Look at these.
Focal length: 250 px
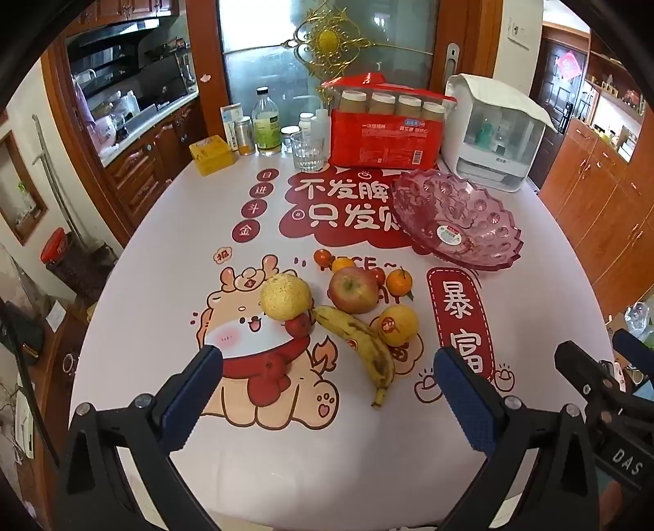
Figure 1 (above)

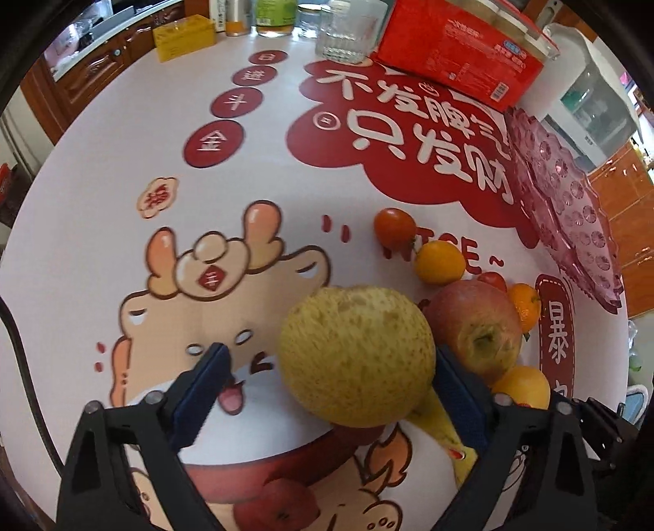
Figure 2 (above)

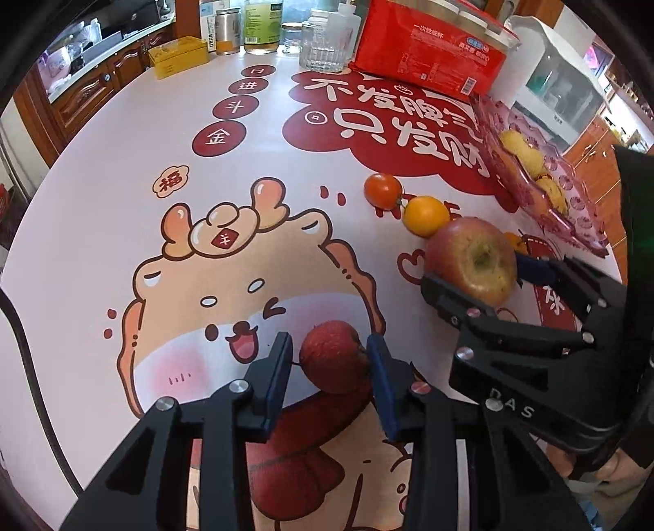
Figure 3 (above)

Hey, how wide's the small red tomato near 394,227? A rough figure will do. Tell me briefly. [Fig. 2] roughly 0.03 m
